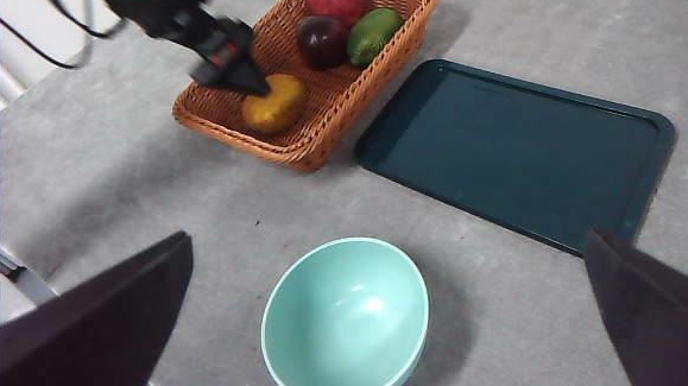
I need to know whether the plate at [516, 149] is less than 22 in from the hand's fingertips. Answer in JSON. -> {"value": true}
